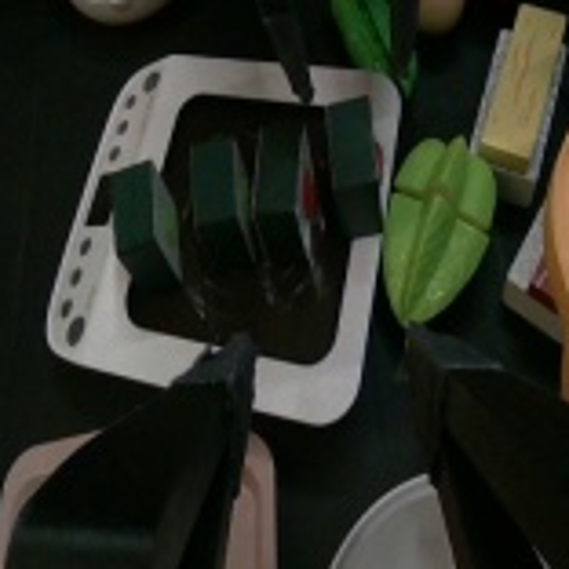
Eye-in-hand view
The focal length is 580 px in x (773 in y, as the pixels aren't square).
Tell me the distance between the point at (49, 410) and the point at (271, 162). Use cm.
Roughly 15.8 cm.
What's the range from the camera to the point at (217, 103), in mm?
Depth: 318 mm.
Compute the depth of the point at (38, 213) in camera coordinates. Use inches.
Estimated at 13.8 in.
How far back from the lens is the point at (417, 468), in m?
The depth is 0.262 m.
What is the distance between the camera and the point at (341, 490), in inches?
The point at (341, 490) sits about 10.4 in away.
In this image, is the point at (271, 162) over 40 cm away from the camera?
no
